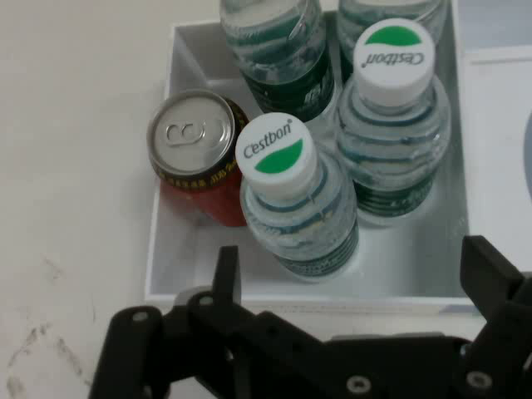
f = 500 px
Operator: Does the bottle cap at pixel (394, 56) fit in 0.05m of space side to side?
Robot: Yes.
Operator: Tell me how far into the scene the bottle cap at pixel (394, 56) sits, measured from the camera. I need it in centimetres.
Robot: 20cm.
